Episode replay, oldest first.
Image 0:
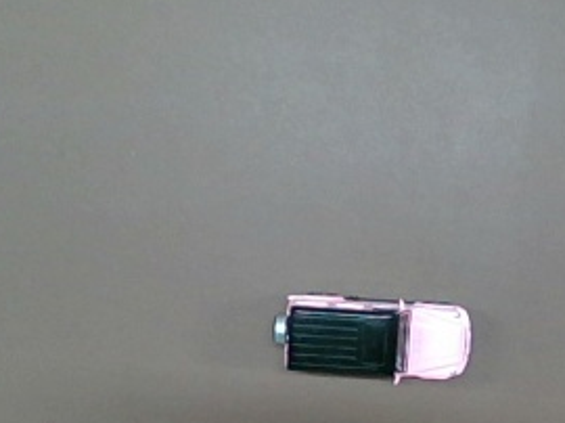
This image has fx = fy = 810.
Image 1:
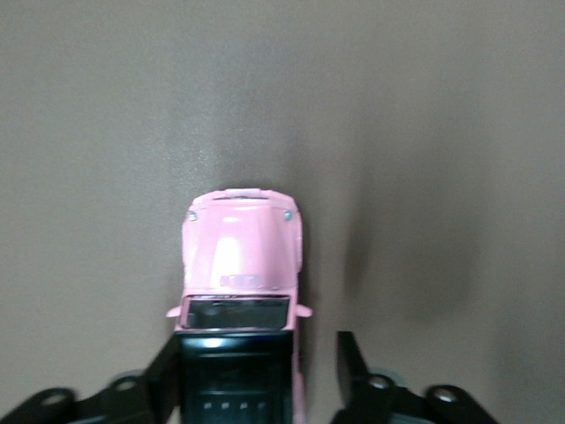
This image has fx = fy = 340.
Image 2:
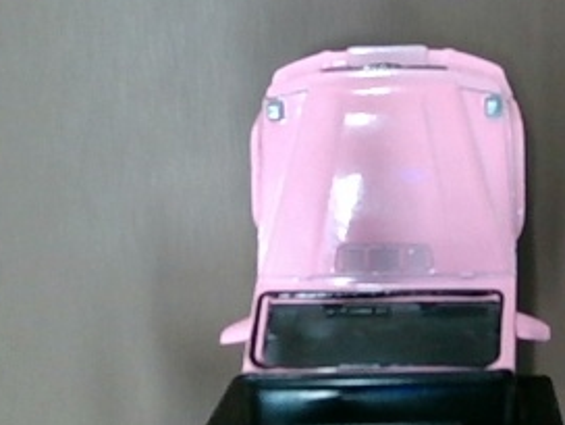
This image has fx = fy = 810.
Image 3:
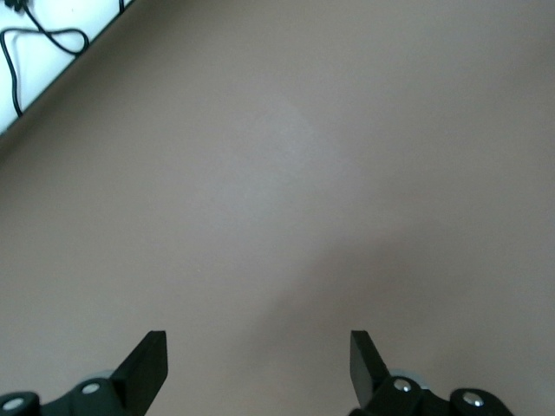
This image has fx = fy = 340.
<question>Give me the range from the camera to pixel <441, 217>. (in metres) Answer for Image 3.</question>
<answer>0.470 meters</answer>
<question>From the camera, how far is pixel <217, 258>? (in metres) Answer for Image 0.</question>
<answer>0.572 meters</answer>
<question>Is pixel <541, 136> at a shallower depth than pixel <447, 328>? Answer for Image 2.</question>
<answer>no</answer>
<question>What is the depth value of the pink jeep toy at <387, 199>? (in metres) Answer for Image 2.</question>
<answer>0.140 meters</answer>
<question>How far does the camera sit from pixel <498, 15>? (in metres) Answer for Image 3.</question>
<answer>0.466 meters</answer>
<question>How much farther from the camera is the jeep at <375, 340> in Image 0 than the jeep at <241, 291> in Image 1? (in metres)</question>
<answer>0.386 meters</answer>
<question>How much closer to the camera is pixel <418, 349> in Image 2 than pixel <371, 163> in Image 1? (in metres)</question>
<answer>0.032 meters</answer>
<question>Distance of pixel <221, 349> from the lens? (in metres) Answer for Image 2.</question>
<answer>0.175 meters</answer>
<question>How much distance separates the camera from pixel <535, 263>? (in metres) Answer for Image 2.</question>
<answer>0.165 meters</answer>
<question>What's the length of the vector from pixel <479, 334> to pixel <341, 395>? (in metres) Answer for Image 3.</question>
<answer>0.214 meters</answer>
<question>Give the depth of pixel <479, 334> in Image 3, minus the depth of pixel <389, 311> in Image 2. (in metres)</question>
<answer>0.330 meters</answer>
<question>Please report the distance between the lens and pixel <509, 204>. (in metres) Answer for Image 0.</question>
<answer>0.549 meters</answer>
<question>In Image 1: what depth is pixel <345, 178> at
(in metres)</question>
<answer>0.164 meters</answer>
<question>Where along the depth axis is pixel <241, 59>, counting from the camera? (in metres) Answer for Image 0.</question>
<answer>0.571 meters</answer>
